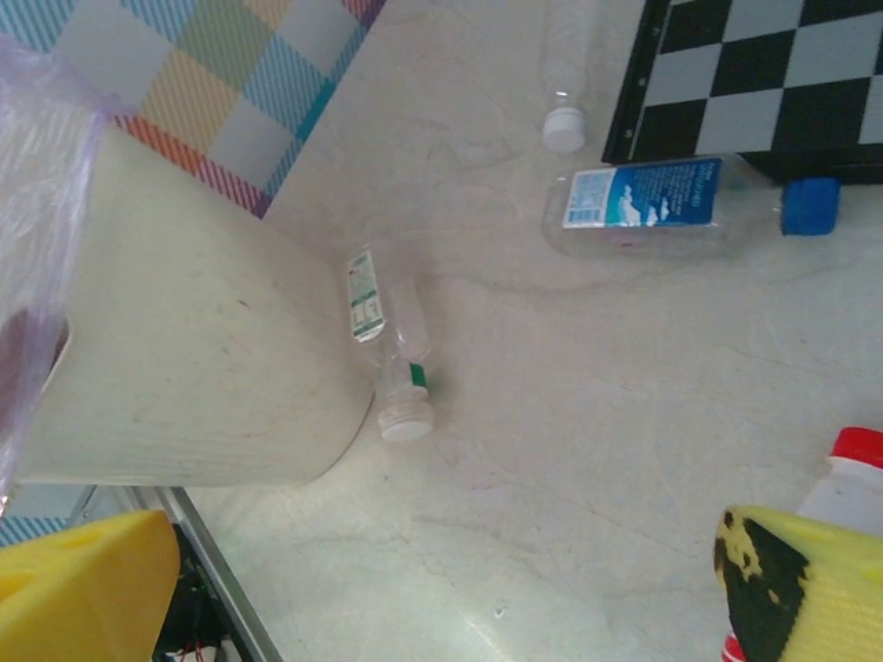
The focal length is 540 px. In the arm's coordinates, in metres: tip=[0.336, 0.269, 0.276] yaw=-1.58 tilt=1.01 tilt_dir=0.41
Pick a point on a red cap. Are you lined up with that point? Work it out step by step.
Red cap: at (860, 444)
Spot straight below the gripper: (706, 563)
Gap right in the image: about 0.081 m
Gap up in the image: about 0.047 m
Image right, in the arm's axes = (cos(yaw), sin(yaw)) = (cos(-1.58), sin(-1.58)) = (-0.009, -1.000)
Image up, in the arm's axes = (-sin(yaw), cos(yaw)) = (1.000, -0.009)
Move = gap right * image right + gap up * image up = 0.081 * (-0.009, -1.000) + 0.047 * (1.000, -0.009) = (0.046, -0.081) m
Target = tip + move = (0.336, 0.269) + (0.046, -0.081) = (0.382, 0.188) m
Distance to move = sqrt(0.046^2 + (-0.081)^2) = 0.093 m
Lined up (within 0.02 m)? 0.093 >= 0.02, so no
